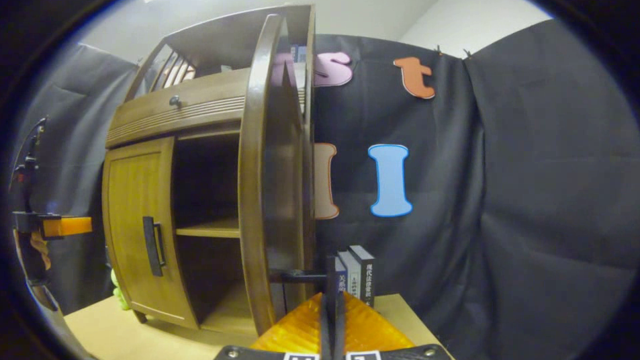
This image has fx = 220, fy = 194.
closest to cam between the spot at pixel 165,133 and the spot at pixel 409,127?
The spot at pixel 165,133.
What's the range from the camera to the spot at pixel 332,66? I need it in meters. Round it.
0.80 m.
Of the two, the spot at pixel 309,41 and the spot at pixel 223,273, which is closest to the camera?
The spot at pixel 309,41.
